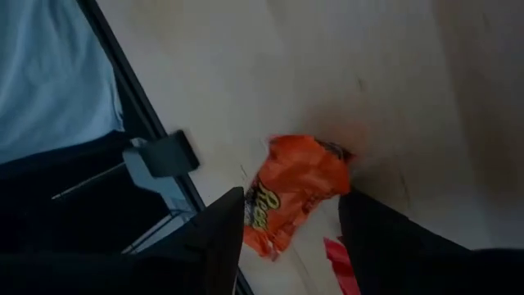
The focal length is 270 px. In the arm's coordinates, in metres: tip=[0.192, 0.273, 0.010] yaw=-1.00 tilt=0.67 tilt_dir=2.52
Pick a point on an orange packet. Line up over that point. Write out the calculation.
Orange packet: at (296, 190)
Going straight down, the gripper lands at: (303, 181)
Gap right in the image ≈ 0.006 m (measured in the arm's xy plane; from this camera angle, the point appears left of the landing spot)
Gap up in the image ≈ 0.011 m (measured in the arm's xy plane; from this camera angle, the point appears below the landing spot)
Image right, in the arm's axes = (cos(yaw), sin(yaw)) = (cos(-1.00), sin(-1.00)) = (0.540, -0.841)
Image up, in the arm's axes = (-sin(yaw), cos(yaw)) = (0.841, 0.540)
Move = gap right × image right + gap up × image up = 0.006 × (0.540, -0.841) + 0.011 × (0.841, 0.540) = (0.012, 0.001) m
Goal = tip + move = (0.192, 0.273) + (0.012, 0.001) = (0.204, 0.274) m
Length of the move = √(0.012² + 0.001²) = 0.012 m
Lined up before the move (within 0.02 m)? 0.012 < 0.02, so yes
